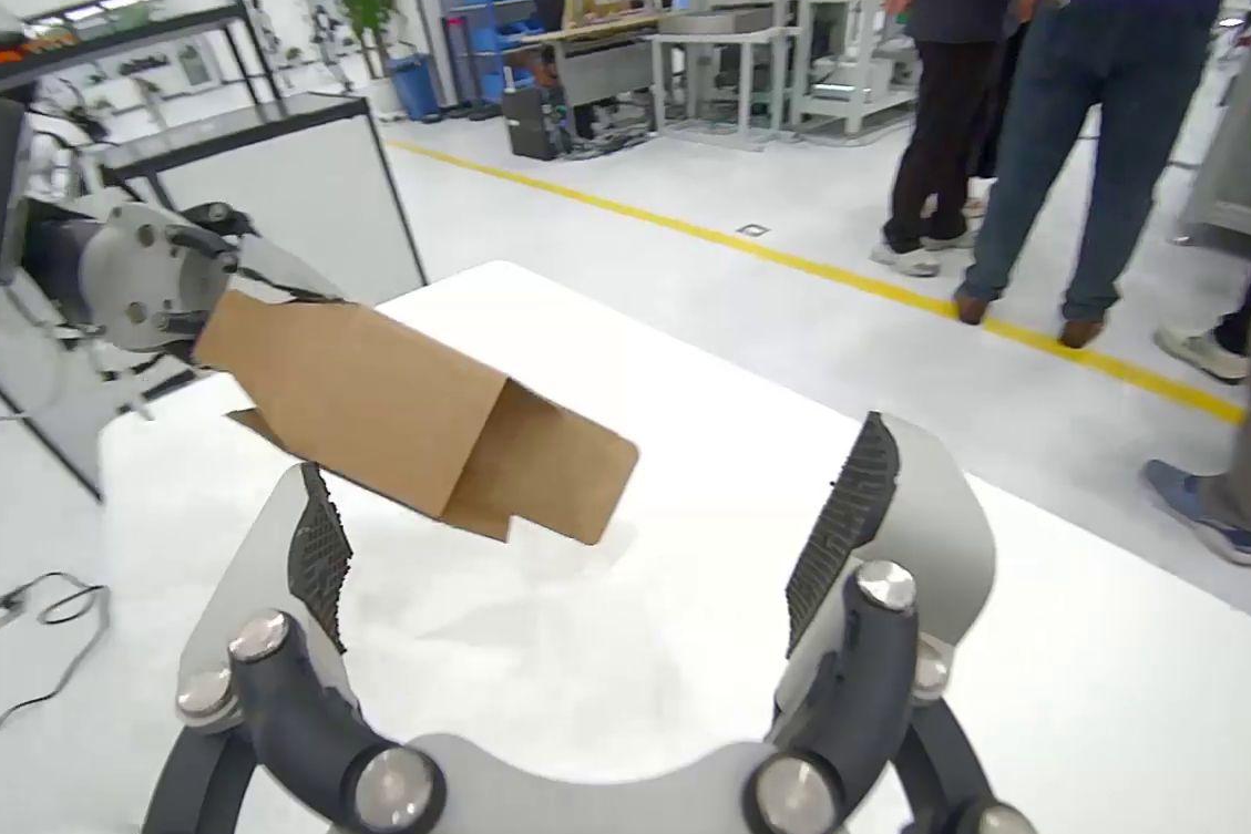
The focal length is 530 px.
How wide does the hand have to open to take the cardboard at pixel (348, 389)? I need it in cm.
8.1 centimetres
